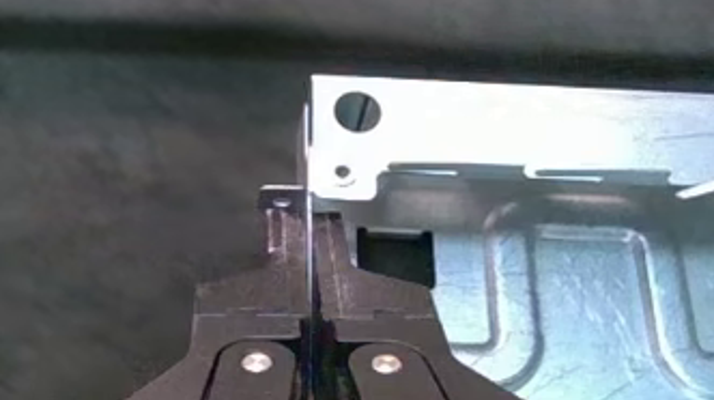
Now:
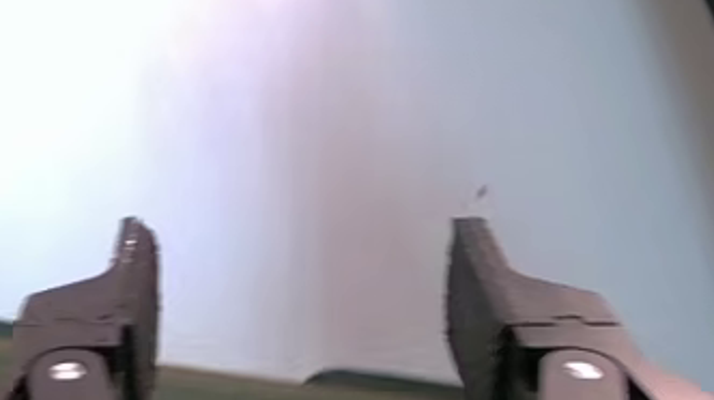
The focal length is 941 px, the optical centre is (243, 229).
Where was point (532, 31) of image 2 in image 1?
out of view
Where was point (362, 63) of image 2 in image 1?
out of view
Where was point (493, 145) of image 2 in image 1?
out of view
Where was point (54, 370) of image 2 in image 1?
on the gripper
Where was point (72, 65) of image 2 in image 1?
out of view
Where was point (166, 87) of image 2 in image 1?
out of view
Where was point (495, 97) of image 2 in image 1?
out of view
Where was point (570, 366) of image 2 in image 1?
on the gripper
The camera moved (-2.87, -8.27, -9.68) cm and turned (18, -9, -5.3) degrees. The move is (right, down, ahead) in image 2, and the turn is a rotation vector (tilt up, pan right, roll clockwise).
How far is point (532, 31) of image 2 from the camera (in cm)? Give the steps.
Same point in image 1: out of view, so can't triangulate
Depth by eye ≈ 54.3 cm
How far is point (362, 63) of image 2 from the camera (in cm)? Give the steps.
Same point in image 1: out of view, so can't triangulate
Depth by eye ≈ 50.2 cm
